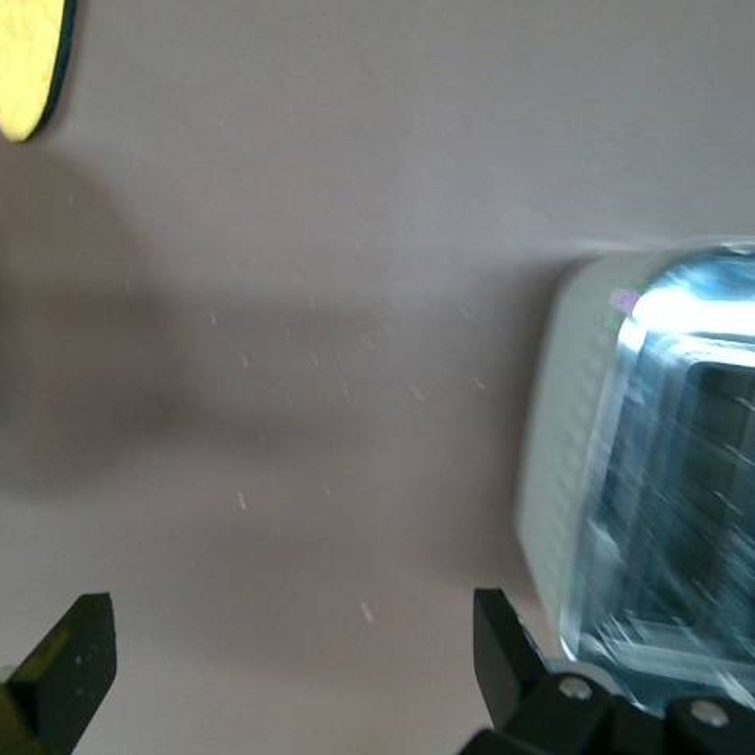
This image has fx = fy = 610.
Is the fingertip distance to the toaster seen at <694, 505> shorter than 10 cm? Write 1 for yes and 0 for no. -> 0
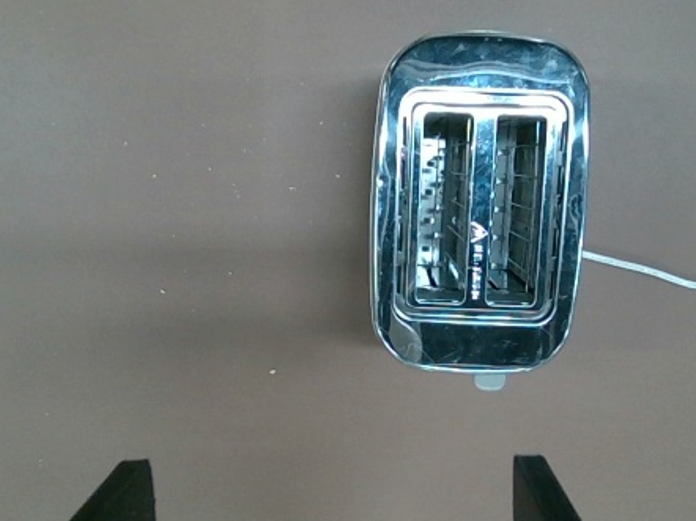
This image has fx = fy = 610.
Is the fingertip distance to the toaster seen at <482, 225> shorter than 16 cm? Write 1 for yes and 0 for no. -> 0
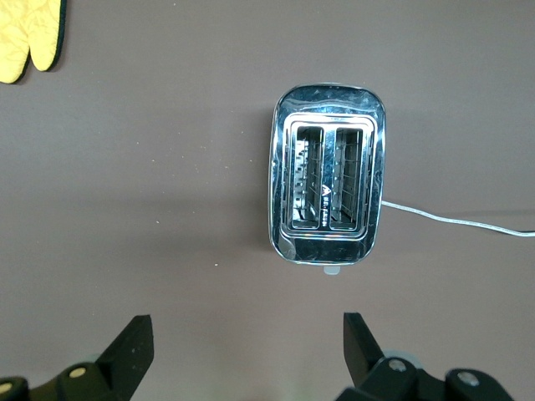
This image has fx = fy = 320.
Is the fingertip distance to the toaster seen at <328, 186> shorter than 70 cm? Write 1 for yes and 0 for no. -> 1
